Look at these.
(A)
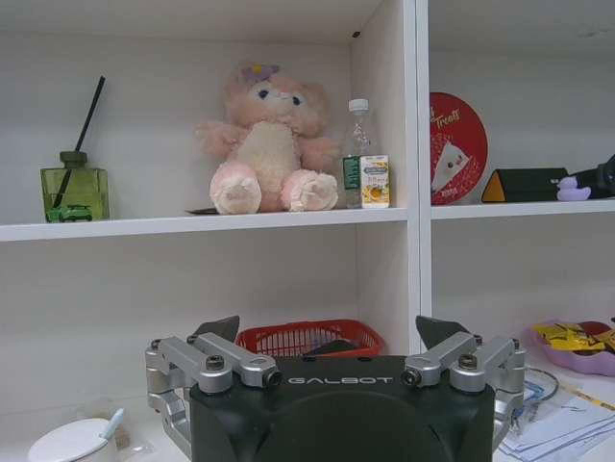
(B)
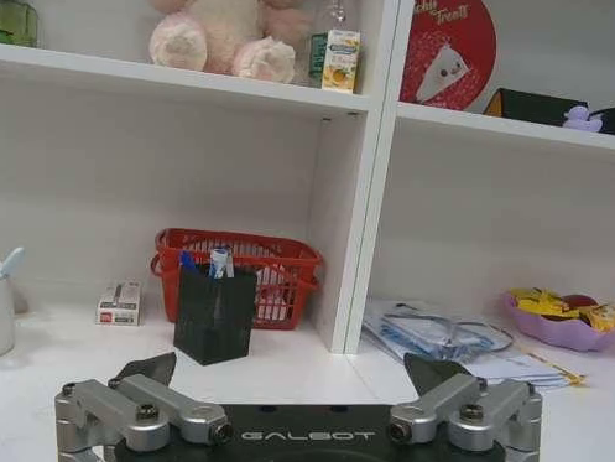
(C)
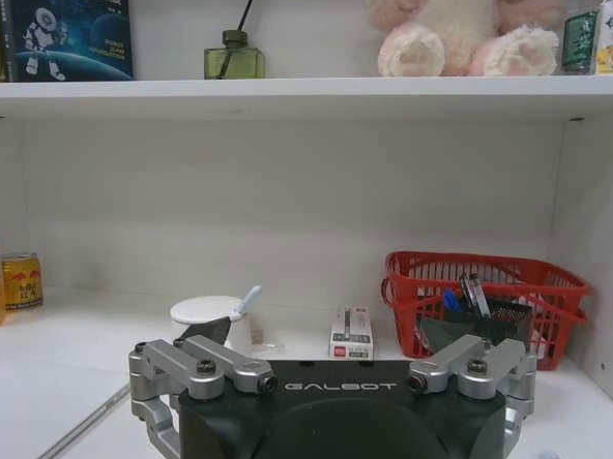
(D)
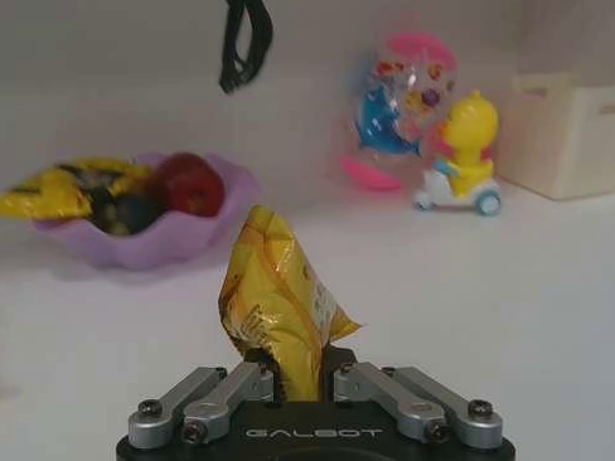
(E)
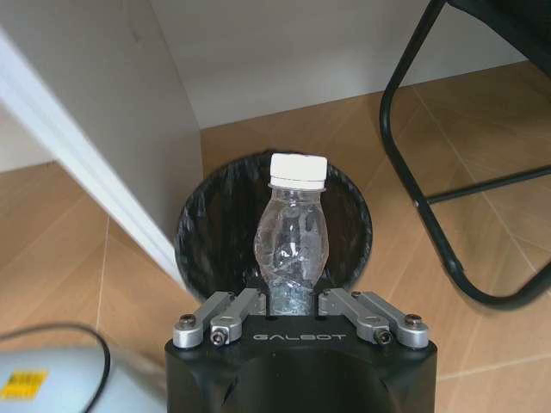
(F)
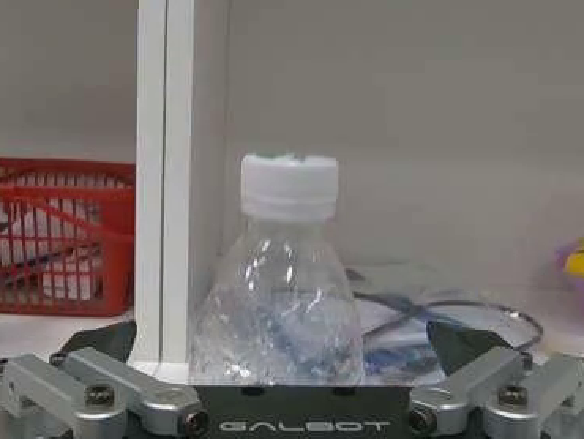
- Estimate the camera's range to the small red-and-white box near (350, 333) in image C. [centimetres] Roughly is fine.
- Maybe 56 centimeters.
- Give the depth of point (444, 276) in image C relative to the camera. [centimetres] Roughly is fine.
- 66 centimeters, roughly.
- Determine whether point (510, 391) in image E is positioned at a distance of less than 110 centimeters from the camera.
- Yes.
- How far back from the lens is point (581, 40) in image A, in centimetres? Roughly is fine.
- Its depth is about 76 centimeters.
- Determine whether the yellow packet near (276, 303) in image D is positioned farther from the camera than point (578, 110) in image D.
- No.
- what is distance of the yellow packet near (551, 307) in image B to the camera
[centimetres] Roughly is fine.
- Somewhere near 83 centimeters.
